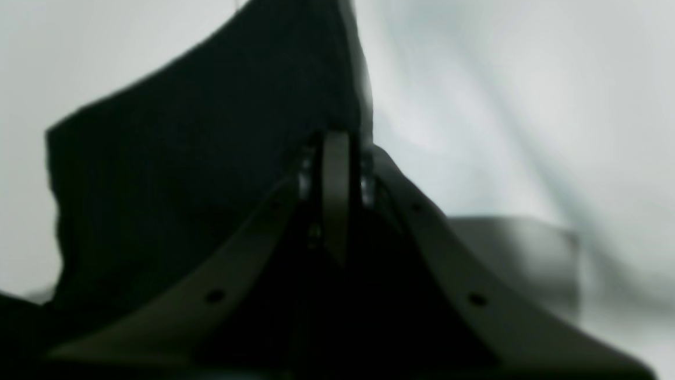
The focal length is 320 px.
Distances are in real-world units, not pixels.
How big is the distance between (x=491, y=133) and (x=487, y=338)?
116 mm

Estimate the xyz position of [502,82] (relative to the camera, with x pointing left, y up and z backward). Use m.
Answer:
(-0.075, 0.049, -0.142)

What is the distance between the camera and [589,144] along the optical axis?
0.132 metres

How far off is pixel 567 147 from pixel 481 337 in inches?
4.80

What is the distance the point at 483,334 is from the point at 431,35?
0.457 feet

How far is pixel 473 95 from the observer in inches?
5.72

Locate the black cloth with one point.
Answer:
[204, 149]

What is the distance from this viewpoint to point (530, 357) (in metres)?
0.047

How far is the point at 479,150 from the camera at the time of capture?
145mm

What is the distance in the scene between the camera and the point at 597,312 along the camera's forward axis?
0.132 m

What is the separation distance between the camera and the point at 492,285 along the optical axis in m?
0.061

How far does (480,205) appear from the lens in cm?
14.5

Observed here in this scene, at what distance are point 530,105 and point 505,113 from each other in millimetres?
10

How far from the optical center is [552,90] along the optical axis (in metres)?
0.136

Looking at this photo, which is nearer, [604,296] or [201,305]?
[201,305]

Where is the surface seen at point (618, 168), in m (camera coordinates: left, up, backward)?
(-0.118, 0.009, -0.129)

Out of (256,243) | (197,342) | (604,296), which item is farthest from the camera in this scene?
(604,296)

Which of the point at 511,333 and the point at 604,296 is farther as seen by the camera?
the point at 604,296
